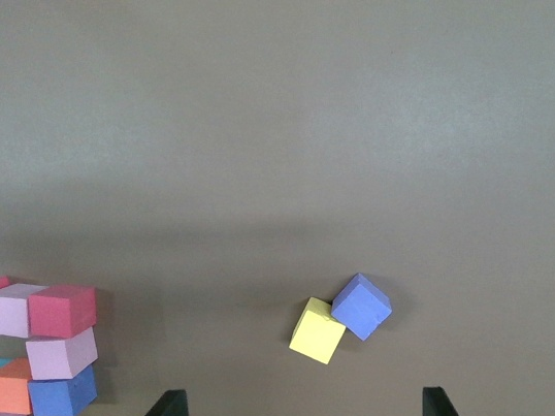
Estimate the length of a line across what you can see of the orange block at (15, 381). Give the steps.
Actual span ≈ 8.1 cm
Opposite edges: (15, 359), (15, 413)
Span in pixels = 413 − 359 = 54 px
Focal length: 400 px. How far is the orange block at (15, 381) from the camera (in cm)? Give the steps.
Depth = focal length × actual span ÷ span in pixels = 400 × 8.1 ÷ 54 = 60.0 cm
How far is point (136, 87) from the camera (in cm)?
54.9
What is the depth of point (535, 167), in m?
0.541
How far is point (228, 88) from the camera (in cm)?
54.2
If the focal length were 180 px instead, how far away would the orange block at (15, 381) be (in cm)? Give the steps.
Depth = focal length × actual span ÷ span in pixels = 180 × 8.1 ÷ 54 = 27.0 cm
